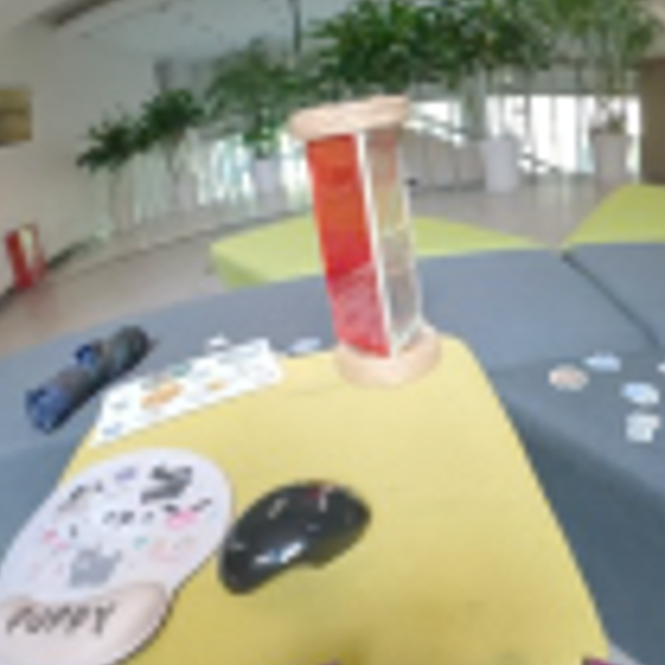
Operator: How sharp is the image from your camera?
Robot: The image is blurry and low in detail.
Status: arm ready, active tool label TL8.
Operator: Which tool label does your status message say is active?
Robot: The active tool label is TL8.
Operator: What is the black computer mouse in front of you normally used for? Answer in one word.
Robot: Pointing
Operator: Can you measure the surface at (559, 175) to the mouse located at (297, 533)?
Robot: The 3D distance between the surface at (559, 175) and the mouse located at (297, 533) comes to 199.8 in.
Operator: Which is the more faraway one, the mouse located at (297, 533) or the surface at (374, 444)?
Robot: From the camera's viewpoint, the farther of the mouse located at (297, 533) and the surface at (374, 444) is the surface at (374, 444).
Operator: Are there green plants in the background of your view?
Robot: Yes, there are.
